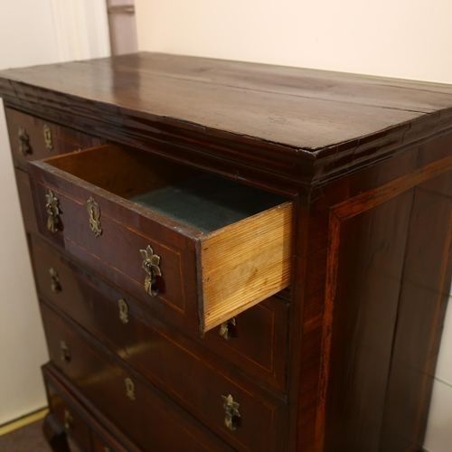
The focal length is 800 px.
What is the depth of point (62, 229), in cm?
147.5
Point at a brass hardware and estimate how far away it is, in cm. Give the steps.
Pixel: (150, 269)
Opposite edges: (148, 245), (153, 296)
Span in the image = √((153 - 148)² + (296 - 245)²) = 51 px
True span ≈ 8.1 cm
Distance = focal length × true span / span in the image = 800 × 8.1 / 51 = 127.1 cm
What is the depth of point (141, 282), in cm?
131.2
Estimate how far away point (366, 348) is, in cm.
146.6
